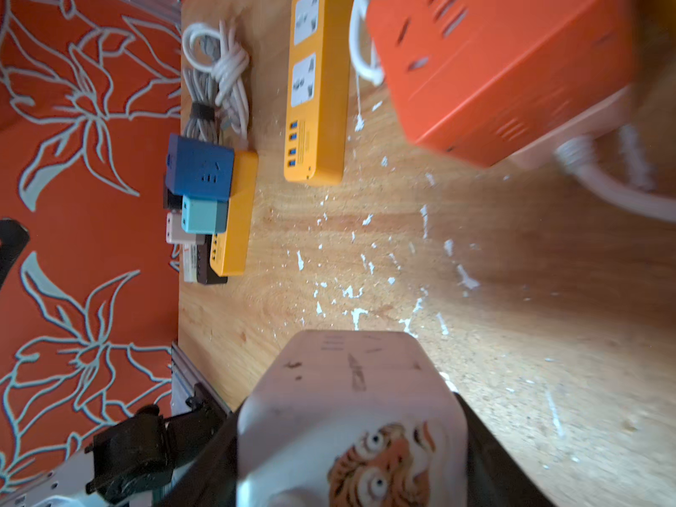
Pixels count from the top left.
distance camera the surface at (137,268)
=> around 672 mm
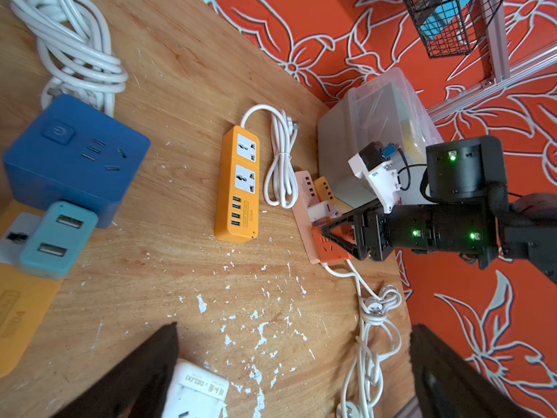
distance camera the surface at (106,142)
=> around 173 mm
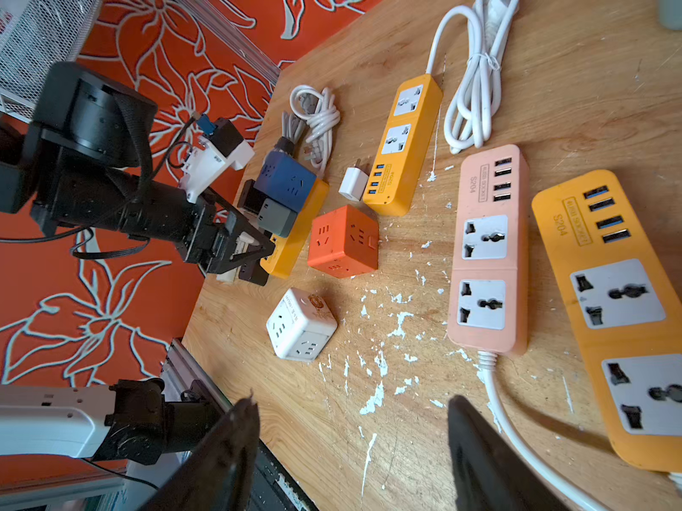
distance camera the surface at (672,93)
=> around 191 mm
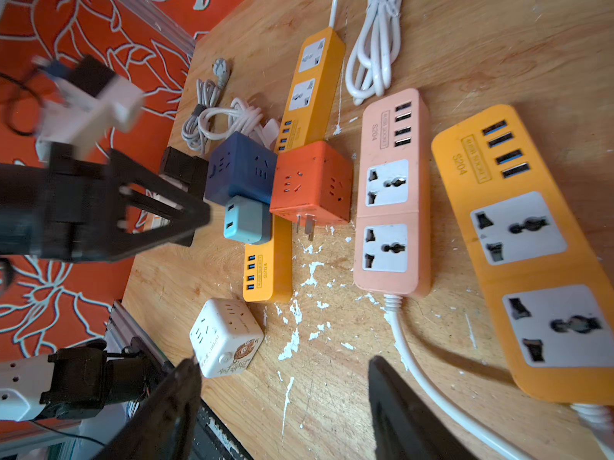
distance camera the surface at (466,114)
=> around 221 mm
